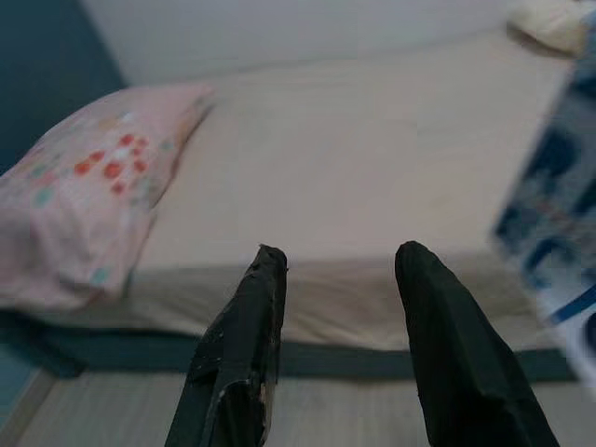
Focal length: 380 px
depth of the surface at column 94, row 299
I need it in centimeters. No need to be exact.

69

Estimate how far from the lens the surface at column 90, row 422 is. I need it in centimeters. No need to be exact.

95

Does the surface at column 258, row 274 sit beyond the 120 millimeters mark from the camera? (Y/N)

N

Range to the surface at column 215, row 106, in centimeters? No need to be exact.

107

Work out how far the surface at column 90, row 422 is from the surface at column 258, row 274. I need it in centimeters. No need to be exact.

112

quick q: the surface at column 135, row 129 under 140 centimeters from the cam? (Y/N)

Y

